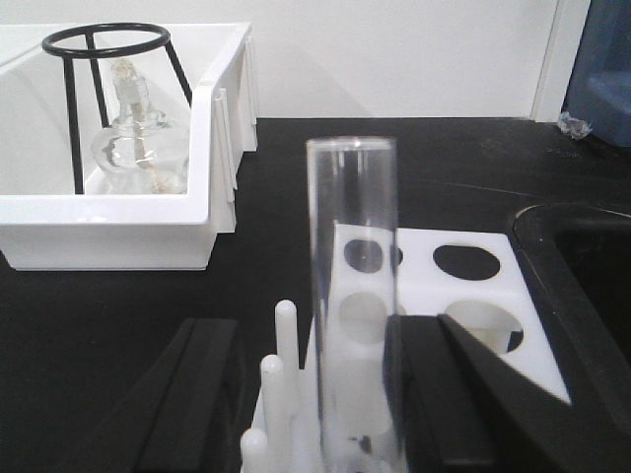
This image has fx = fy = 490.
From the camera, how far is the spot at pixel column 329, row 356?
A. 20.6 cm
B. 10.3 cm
B. 10.3 cm
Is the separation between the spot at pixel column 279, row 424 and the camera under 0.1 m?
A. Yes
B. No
B. No
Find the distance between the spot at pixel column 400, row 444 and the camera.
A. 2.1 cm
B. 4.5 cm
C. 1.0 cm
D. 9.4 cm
D. 9.4 cm
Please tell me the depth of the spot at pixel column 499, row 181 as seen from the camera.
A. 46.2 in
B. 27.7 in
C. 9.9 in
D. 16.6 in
D. 16.6 in
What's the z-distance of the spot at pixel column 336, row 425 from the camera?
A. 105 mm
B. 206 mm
A. 105 mm
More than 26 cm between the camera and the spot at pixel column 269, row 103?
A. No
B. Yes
B. Yes
